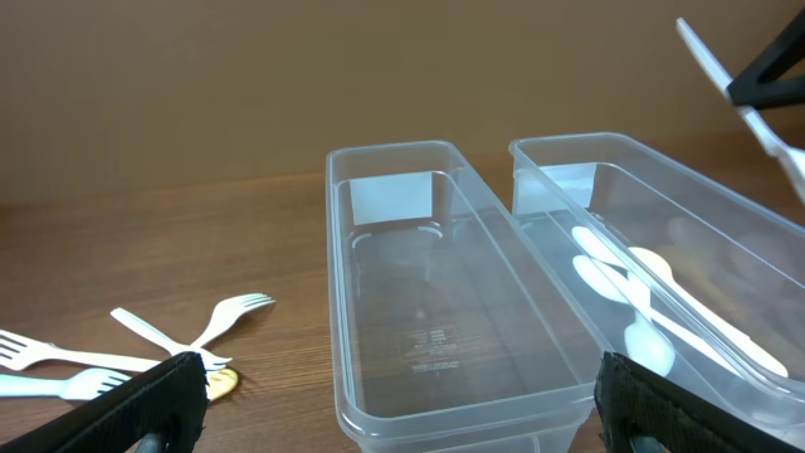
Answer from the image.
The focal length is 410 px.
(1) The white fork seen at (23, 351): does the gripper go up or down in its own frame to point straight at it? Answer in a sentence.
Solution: In gripper coordinates, the vertical direction toward the white fork seen at (23, 351) is down.
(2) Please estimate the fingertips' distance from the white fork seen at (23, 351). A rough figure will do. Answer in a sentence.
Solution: From the fingertips, the distance to the white fork seen at (23, 351) comes to 383 millimeters.
